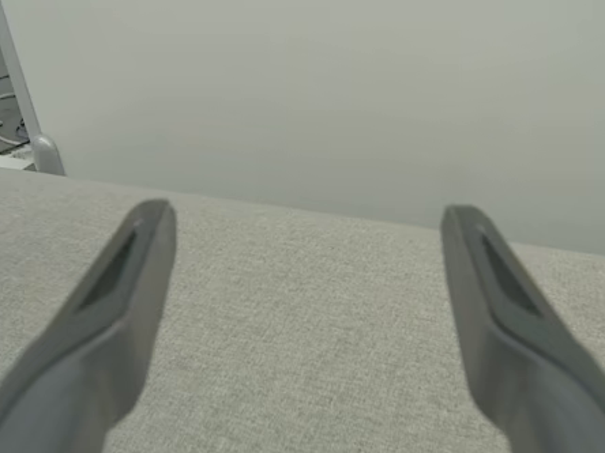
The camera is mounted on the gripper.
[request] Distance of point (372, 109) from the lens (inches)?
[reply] I'd estimate 24.7 inches.
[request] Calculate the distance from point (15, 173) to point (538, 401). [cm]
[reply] Around 58.2 centimeters, point to point.
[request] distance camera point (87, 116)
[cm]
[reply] It's 81.8 centimeters away.
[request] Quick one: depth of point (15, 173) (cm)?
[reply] About 58.4 centimeters.
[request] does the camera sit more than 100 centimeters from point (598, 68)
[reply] No.
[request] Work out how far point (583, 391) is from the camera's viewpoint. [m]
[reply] About 0.078 meters.
